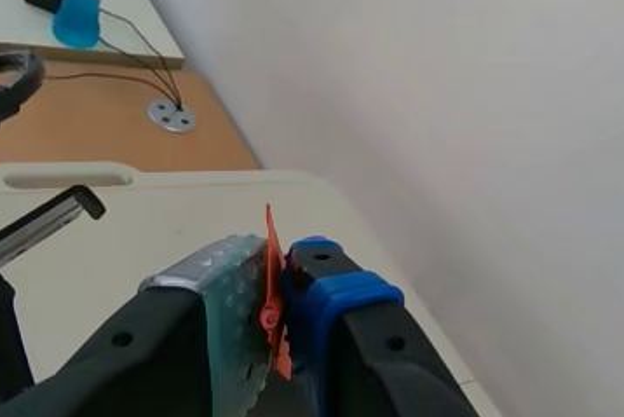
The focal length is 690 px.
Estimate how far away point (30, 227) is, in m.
0.220
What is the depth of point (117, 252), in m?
0.517
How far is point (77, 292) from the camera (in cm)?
47.8
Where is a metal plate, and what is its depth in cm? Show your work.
Location: (173, 119)
Edges: (149, 106), (193, 126)
Size in the image = √((193 - 149)² + (126 - 106)²) = 48 px
Actual size ≈ 7.1 cm
Depth = focal length × actual size / size in the image = 690 × 7.1 / 48 = 102.1 cm
